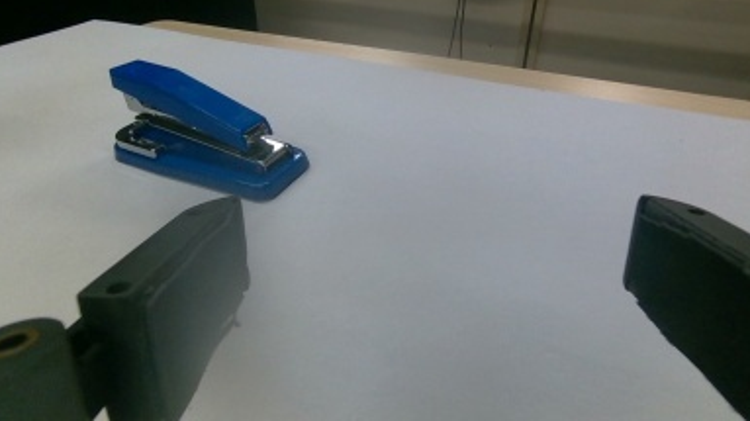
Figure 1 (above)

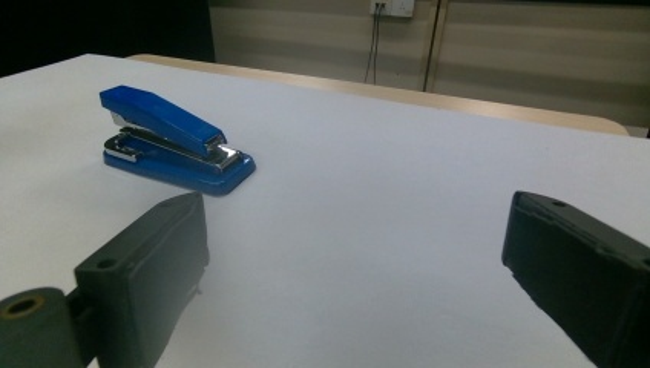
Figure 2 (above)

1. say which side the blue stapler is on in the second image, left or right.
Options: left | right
left
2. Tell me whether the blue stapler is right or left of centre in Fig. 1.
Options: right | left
left
